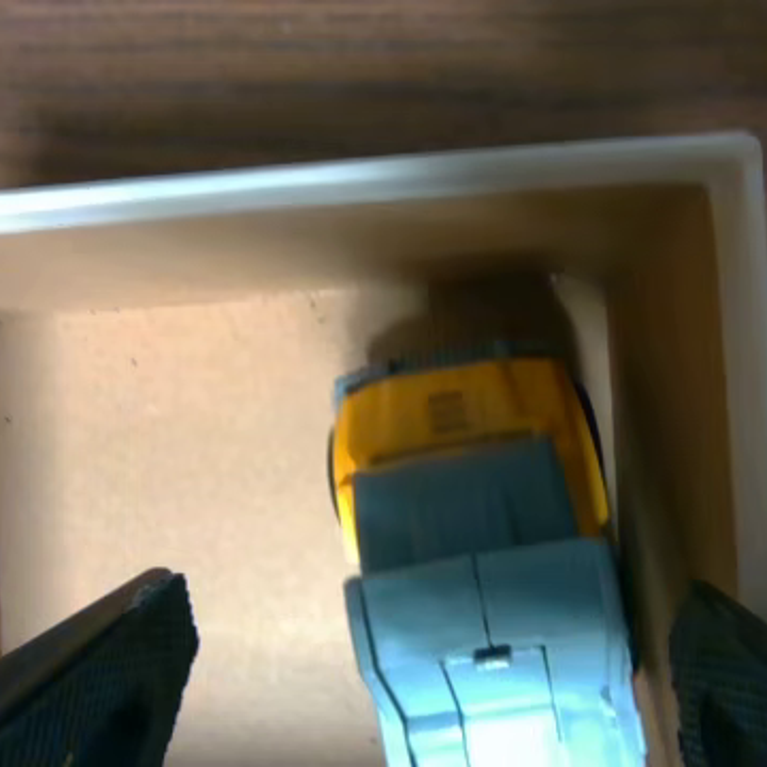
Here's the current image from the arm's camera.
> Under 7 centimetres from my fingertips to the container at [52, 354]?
nope
